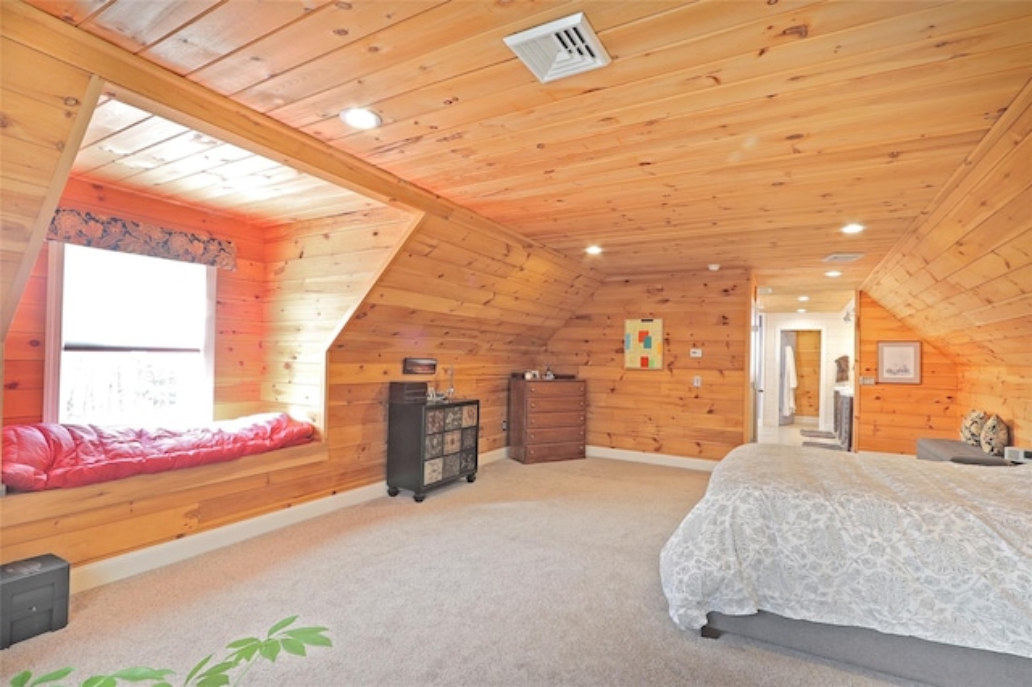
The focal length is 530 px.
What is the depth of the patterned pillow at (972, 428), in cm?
514.6
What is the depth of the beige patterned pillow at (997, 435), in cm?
467.2
